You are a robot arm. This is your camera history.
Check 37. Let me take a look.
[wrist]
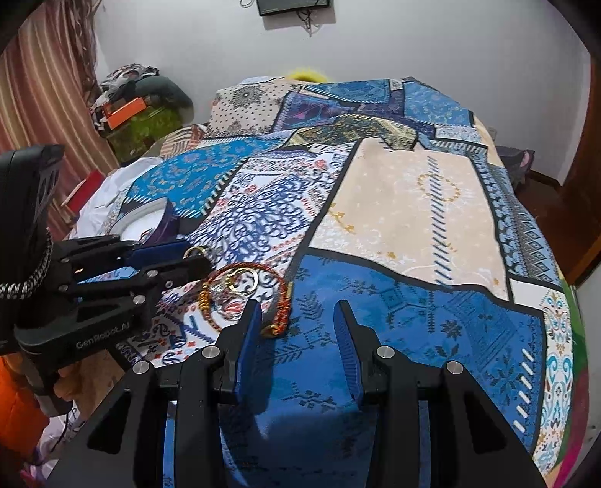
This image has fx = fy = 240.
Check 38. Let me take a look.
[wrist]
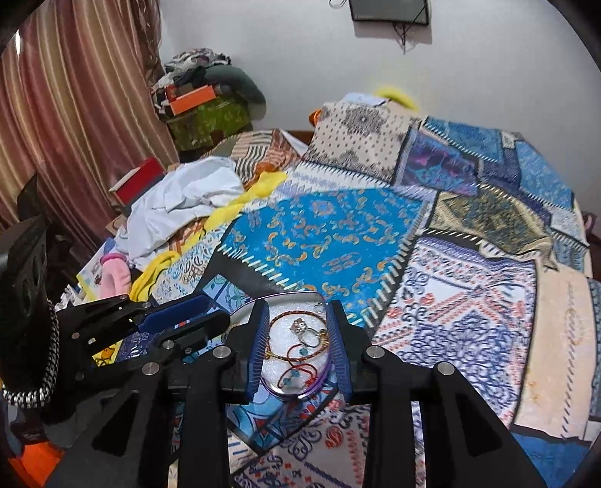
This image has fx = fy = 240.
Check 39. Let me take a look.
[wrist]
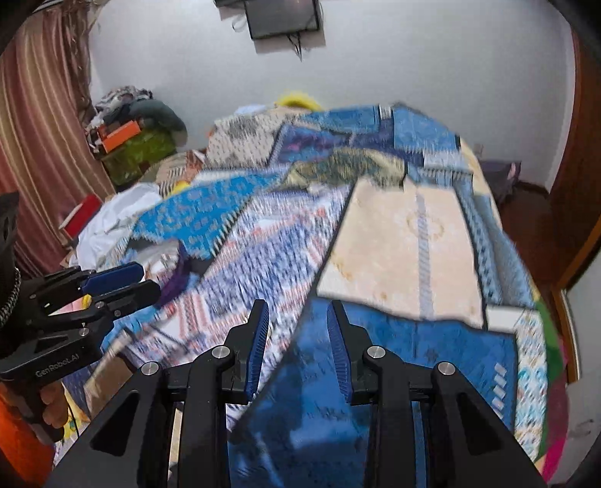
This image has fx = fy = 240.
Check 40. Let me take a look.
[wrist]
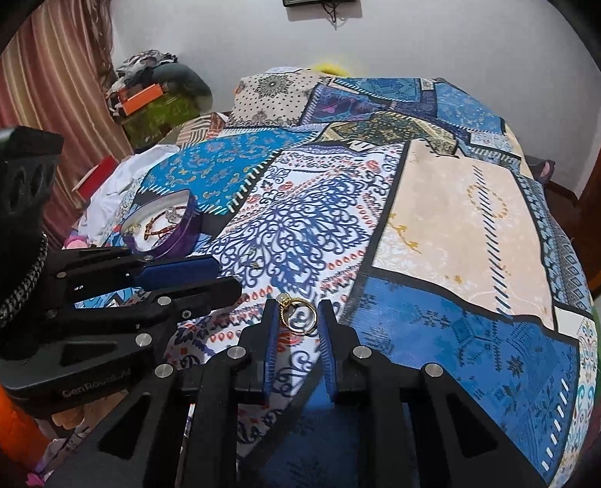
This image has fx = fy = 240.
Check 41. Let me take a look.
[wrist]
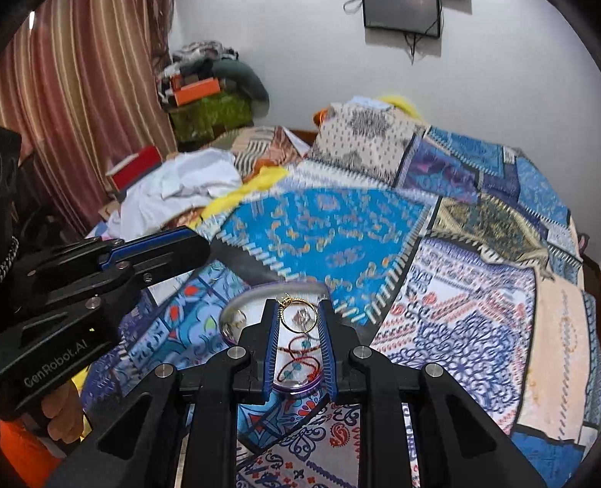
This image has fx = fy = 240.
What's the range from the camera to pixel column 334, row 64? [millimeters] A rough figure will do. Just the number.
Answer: 1096
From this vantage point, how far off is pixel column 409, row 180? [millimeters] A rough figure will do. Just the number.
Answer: 475
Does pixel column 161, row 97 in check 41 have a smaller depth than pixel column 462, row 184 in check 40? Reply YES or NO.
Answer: NO
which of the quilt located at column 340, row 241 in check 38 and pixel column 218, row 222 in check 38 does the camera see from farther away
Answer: pixel column 218, row 222 in check 38
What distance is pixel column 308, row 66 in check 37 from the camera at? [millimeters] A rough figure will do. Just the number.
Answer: 1130
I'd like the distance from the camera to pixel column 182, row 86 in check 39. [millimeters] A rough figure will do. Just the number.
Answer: 1262
